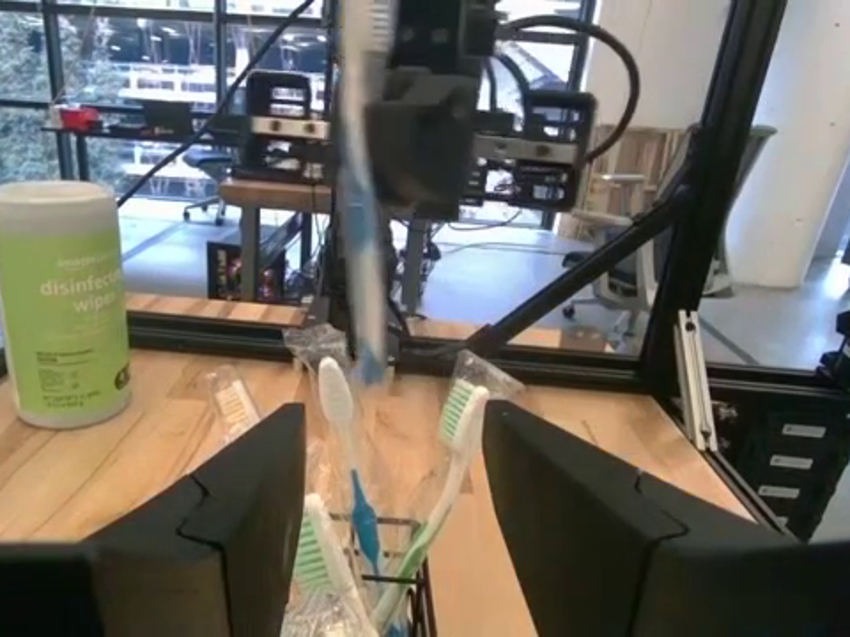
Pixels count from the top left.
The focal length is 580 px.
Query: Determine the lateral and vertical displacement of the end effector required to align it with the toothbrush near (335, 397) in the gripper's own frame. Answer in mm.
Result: left 16; down 61
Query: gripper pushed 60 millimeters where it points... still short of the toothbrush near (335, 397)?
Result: yes
